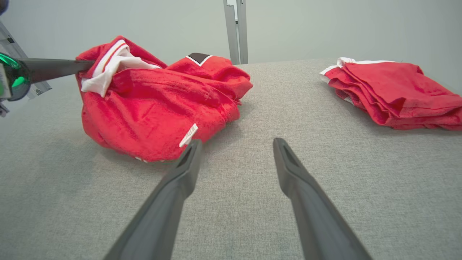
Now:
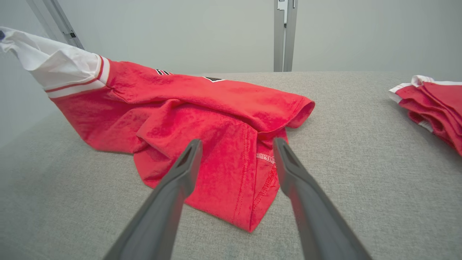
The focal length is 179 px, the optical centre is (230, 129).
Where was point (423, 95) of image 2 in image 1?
[345, 74]
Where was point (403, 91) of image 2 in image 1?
[330, 73]
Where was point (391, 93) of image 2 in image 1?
[321, 75]
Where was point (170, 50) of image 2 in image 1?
hidden
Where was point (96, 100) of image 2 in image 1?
moved
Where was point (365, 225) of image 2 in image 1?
hidden
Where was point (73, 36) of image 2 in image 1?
[12, 41]
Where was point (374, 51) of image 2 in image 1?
[319, 42]
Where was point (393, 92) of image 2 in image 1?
[323, 74]
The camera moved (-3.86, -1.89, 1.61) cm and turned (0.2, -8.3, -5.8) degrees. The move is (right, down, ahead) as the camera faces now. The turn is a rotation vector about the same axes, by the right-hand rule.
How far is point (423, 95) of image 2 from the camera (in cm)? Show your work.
Match in image 1: (345, 74)
Lens distortion: too large to triangulate
Depth ≈ 23.4 cm
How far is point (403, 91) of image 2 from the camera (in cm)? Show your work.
Match in image 1: (330, 73)
Lens distortion: too large to triangulate
Depth ≈ 26.0 cm
